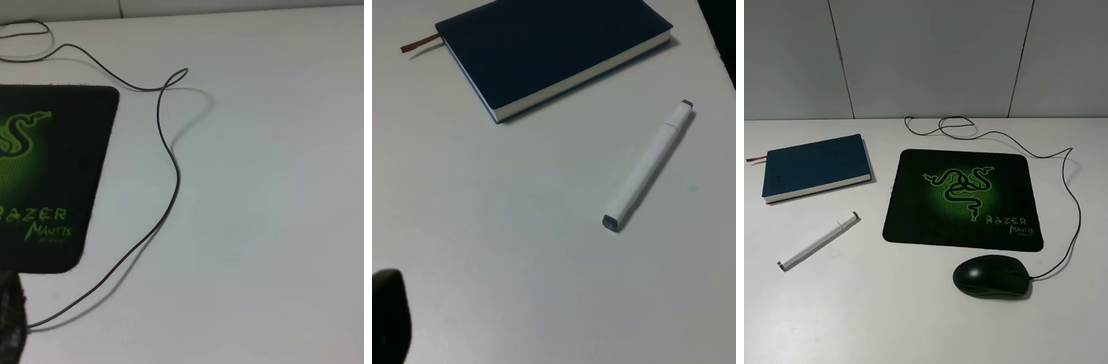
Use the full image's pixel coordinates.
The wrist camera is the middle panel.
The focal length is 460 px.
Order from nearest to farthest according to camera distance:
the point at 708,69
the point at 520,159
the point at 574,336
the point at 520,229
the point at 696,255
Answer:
the point at 574,336, the point at 696,255, the point at 520,229, the point at 520,159, the point at 708,69

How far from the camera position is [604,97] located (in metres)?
0.468

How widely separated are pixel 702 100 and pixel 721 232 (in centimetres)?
14.5

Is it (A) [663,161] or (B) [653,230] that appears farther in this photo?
(A) [663,161]

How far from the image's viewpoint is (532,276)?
14.75 inches

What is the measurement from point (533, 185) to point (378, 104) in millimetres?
194

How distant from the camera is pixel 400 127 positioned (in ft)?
1.543

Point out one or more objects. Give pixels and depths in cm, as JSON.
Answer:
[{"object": "dark blue notebook", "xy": [550, 49], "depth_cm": 48.7}, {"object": "white pen", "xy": [648, 164], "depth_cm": 41.4}]

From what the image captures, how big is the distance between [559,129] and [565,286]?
0.159 metres

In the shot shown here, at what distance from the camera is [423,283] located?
14.99 inches

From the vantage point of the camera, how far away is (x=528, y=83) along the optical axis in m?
0.463

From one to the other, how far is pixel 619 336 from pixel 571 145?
180mm

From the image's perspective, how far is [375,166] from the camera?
447 millimetres

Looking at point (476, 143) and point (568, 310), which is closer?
point (568, 310)

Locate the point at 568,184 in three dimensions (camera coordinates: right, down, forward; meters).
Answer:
(0.013, 0.002, 0.417)

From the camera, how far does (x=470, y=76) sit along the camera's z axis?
0.474 metres

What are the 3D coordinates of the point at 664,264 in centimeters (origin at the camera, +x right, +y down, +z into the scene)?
(9.0, 6.6, 36.9)

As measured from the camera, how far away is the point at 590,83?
0.480m
